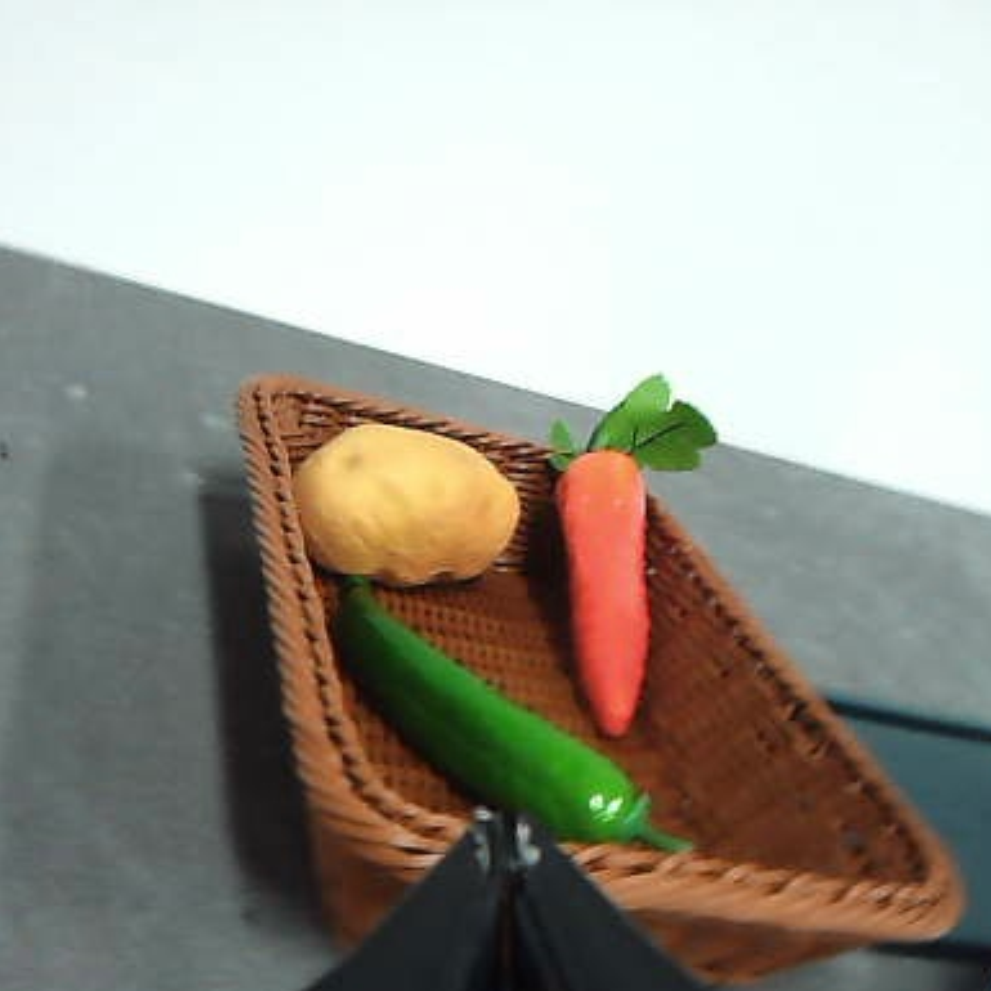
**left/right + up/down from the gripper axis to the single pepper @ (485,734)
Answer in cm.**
0.6 cm to the left / 8.5 cm down

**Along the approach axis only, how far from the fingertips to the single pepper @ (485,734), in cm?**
~20.5 cm

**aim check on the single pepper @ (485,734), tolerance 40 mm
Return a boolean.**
false

